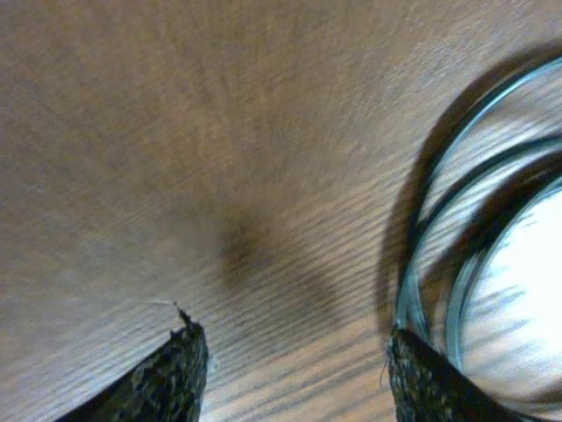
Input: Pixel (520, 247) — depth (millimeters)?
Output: 105 mm
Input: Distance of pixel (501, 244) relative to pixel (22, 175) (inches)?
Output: 5.2 in
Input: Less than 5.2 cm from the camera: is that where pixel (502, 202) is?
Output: no
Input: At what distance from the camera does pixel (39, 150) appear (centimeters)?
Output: 9.9 cm
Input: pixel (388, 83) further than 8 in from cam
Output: no
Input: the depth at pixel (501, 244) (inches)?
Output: 4.1 in
